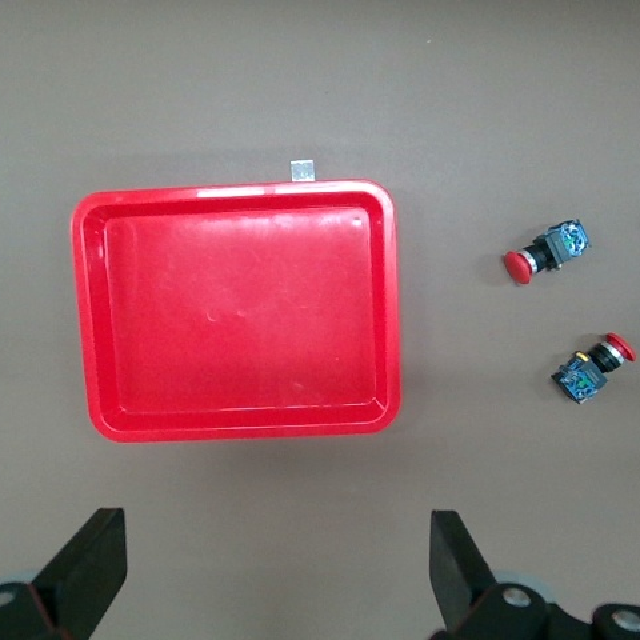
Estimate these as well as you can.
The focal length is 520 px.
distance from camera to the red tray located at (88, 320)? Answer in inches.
21.4 inches.
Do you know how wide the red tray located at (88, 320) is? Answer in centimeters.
33.4 centimeters.
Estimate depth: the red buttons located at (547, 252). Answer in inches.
20.7 inches.
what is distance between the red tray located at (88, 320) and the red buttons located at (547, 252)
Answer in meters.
0.481 meters.
